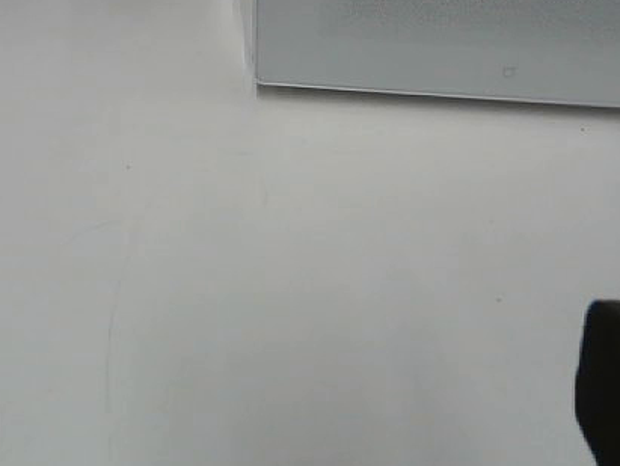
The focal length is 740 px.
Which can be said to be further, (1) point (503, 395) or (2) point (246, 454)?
(1) point (503, 395)

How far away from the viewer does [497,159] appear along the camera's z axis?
0.521m

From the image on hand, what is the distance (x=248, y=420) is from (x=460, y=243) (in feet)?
0.576

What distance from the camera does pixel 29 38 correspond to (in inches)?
22.82

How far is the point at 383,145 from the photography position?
52.4 centimetres

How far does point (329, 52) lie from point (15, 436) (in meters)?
0.316

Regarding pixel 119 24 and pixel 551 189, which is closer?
pixel 551 189

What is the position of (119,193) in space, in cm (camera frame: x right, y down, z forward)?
(-12.5, -2.6, 48.4)

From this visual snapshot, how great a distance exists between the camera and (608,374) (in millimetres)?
115

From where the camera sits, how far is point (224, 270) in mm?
450

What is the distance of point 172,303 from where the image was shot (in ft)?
1.419

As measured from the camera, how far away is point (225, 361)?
0.412 m

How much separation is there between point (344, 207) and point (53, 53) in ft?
0.875

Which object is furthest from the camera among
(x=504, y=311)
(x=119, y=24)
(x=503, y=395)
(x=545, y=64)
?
(x=119, y=24)

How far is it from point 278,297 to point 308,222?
61 millimetres

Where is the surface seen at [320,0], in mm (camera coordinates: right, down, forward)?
(7, -153, 485)

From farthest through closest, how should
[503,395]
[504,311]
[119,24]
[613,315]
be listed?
[119,24]
[504,311]
[503,395]
[613,315]

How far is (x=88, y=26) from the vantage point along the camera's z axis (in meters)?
0.593

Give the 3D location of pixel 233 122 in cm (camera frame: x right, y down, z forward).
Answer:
(-5.5, -7.9, 53.1)

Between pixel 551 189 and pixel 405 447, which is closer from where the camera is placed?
pixel 405 447

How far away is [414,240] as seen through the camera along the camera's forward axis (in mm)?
471

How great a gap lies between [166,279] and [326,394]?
11.8cm

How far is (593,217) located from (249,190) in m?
0.224
